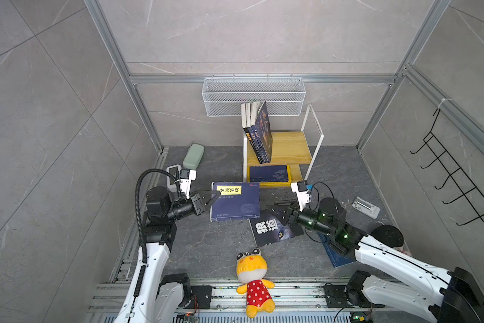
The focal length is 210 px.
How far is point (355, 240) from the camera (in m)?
0.56
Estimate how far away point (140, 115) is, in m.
1.06
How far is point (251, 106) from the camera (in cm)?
82.3
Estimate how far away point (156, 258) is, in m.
0.50
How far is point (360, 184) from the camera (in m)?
1.08
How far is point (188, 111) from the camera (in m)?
1.08
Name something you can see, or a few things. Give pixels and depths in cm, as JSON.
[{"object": "black upright book on shelf", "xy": [243, 110], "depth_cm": 79.1}, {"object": "yellow frog plush toy", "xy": [251, 267], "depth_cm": 74.5}]
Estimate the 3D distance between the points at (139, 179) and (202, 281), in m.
0.50
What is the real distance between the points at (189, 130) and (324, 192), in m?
0.78
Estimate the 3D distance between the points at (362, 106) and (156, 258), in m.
1.09
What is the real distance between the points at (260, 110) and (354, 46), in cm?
48.3
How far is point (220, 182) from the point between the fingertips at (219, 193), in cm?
3.7
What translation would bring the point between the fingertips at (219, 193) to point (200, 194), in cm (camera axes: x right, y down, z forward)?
-5.1, -0.1, -5.1
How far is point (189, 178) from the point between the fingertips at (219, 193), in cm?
11.1
